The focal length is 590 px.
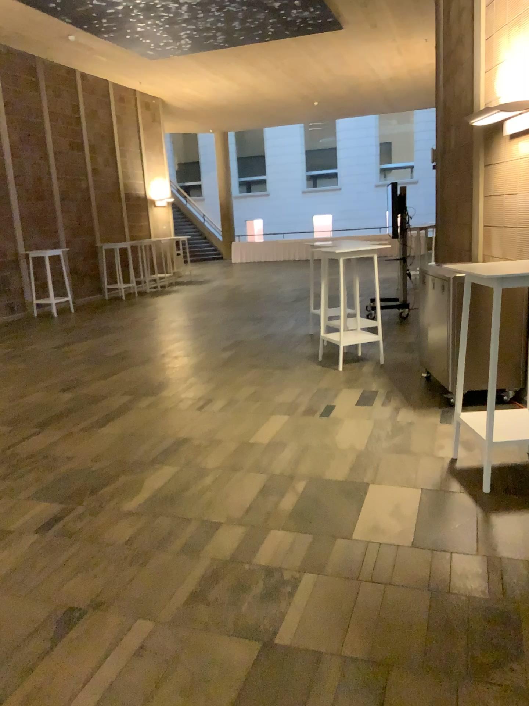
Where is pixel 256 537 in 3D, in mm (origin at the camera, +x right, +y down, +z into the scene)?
(-34, 928, 2846)

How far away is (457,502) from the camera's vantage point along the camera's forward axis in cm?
307

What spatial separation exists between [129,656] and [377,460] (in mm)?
1976

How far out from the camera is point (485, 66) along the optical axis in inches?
185

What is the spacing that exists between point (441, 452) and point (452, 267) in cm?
118

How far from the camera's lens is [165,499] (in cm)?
330

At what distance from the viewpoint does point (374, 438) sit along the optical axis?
13.1 ft

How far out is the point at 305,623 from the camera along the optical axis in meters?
2.24

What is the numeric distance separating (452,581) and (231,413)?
248 cm

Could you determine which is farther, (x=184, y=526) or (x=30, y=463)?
(x=30, y=463)

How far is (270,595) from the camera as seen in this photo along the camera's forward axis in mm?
2408

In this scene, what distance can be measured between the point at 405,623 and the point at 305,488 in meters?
1.18

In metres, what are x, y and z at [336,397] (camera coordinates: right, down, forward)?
(0.61, 0.43, 4.91)

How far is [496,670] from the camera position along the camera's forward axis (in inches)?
77.4

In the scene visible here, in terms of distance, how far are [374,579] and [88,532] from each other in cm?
146

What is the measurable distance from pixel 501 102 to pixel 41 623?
4643mm

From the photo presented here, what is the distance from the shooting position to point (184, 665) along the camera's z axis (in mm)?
2062

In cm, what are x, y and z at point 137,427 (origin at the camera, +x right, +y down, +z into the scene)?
(-95, 62, 445)

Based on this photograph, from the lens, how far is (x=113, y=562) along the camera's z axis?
8.91 feet
